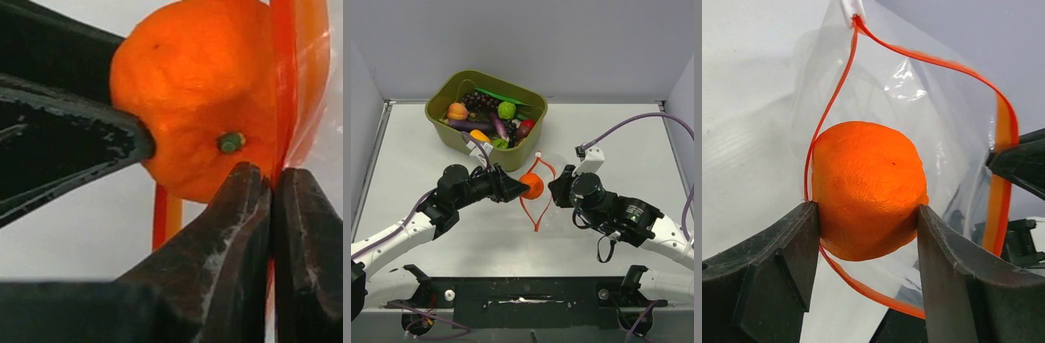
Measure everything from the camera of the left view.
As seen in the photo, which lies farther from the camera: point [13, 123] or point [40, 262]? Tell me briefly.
That's point [40, 262].
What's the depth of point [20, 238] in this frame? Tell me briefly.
Roughly 529 mm.
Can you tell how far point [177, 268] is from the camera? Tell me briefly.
89 mm from the camera.
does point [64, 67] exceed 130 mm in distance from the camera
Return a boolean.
True
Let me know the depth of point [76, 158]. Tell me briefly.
Somewhere near 195 mm.
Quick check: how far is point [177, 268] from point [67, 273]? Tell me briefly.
Somewhere around 422 mm.
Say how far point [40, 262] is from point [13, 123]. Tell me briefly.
I'd say 337 mm.
